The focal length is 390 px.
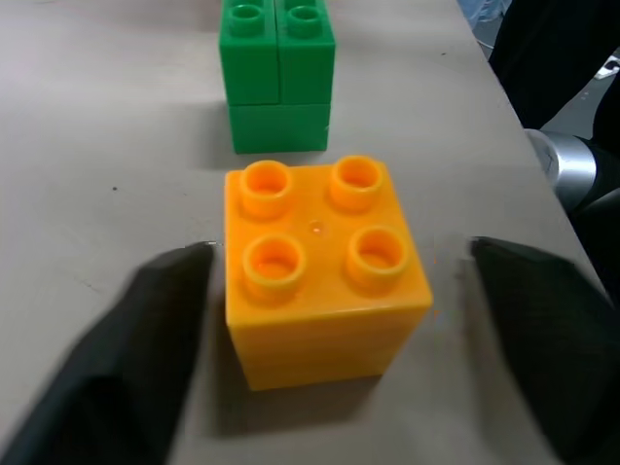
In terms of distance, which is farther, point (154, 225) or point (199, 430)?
point (154, 225)

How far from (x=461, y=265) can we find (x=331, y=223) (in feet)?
0.157

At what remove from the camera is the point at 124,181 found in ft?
0.374

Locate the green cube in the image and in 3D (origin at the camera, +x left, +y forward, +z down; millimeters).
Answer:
(273,73), at (10, 103, -43)

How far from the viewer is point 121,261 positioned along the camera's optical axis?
9.8cm

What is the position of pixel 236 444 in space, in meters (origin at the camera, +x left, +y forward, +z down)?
(0.015, 0.075, 0.042)

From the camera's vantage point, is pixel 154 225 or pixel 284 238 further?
pixel 154 225

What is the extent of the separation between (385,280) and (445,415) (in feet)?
0.127

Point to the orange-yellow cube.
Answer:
(319, 267)

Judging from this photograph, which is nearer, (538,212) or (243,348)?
(243,348)

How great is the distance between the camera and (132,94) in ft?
0.453

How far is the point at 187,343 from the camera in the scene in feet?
0.259

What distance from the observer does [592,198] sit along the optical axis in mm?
271

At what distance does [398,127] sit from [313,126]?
0.111 feet

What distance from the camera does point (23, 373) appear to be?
8.1cm

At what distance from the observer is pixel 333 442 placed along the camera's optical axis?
76 mm

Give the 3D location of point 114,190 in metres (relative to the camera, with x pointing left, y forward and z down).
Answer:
(0.057, 0.112, -0.012)

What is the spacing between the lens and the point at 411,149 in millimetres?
128

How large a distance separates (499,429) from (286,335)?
51mm
